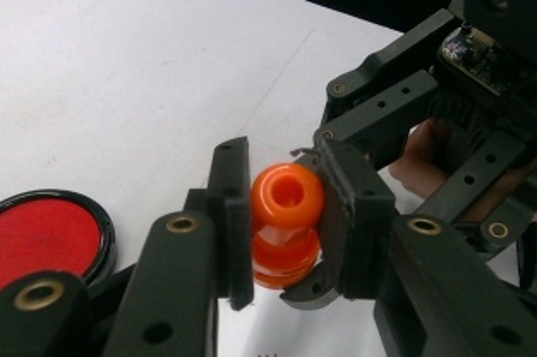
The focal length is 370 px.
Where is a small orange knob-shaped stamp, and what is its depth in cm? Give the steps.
Location: (285, 186)
Edges: (287, 163), (287, 285)
Apparent size = 285 - 163 = 122 px
Actual size ≈ 3.5 cm
Distance = focal length * actual size / apparent size = 370 * 3.5 / 122 = 10.6 cm
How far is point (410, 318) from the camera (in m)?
0.076
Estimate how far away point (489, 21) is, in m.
0.121
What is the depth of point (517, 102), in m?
0.117
